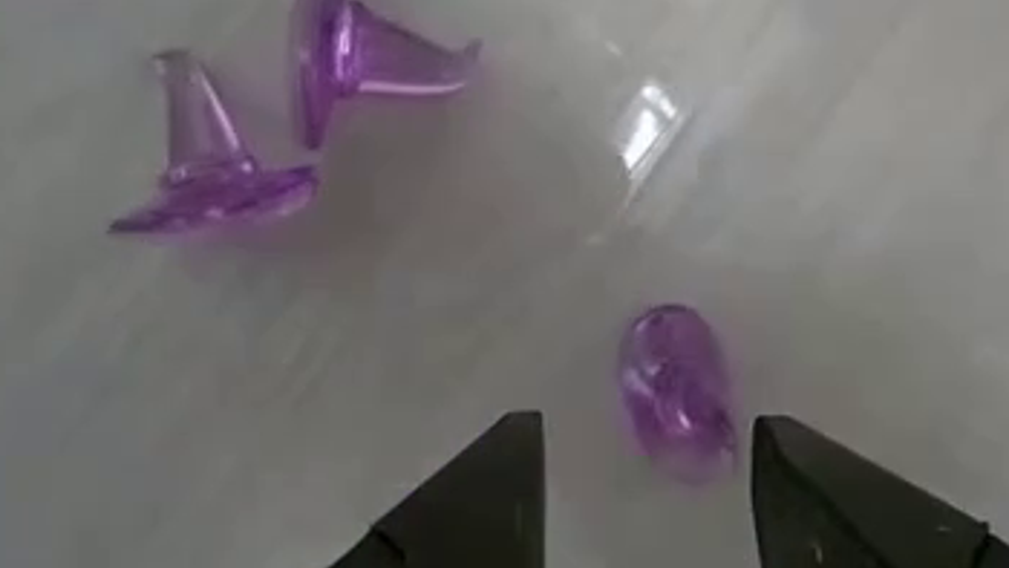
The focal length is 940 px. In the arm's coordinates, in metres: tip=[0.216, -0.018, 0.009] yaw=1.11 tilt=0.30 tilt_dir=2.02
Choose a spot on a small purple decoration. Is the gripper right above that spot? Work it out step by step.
Small purple decoration: pixel (673, 382)
Going straight down, the gripper lands at: (617, 419)
Gap right in the picture ≈ 0.008 m
Gap up in the picture ≈ 0.005 m
Picture right, in the arm's axes = (cos(yaw), sin(yaw)) = (cos(1.11), sin(1.11)) = (0.445, 0.896)
Picture up, in the arm's axes = (-sin(yaw), cos(yaw)) = (-0.896, 0.445)
Move = gap right × picture right + gap up × picture up = 0.008 × (0.445, 0.896) + 0.005 × (-0.896, 0.445) = (-0.001, 0.009) m
Target = tip + move = (0.216, -0.018) + (-0.001, 0.009) = (0.215, -0.009) m
Distance to move = √((-0.001)² + 0.009²) = 0.009 m
Lined up (within 0.02 m)? 0.009 < 0.02, so yes
